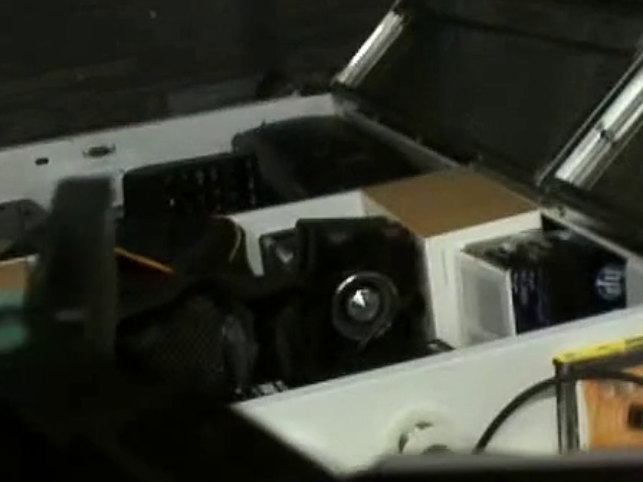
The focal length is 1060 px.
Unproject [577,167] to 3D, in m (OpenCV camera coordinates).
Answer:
(0.243, -0.071, 1.021)

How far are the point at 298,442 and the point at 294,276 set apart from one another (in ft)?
0.896

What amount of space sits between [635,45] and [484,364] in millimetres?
385

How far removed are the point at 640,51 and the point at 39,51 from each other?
1022 mm

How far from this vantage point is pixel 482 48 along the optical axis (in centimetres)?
127.0

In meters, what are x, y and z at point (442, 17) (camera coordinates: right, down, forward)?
(0.159, -0.297, 1.395)

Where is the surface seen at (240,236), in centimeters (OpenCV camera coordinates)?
(-8.7, -0.5, 113.2)

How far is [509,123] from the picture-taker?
3.754ft

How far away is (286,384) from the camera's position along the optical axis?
101.6cm

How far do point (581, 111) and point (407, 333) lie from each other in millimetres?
277

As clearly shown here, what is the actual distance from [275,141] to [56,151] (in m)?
0.326

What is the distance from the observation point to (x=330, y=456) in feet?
2.602

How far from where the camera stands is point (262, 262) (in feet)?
3.751

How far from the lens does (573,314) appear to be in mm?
979

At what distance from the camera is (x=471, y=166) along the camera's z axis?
1.186 metres

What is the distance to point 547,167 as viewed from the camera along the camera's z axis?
41.15 inches

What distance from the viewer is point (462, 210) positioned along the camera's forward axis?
1108 mm
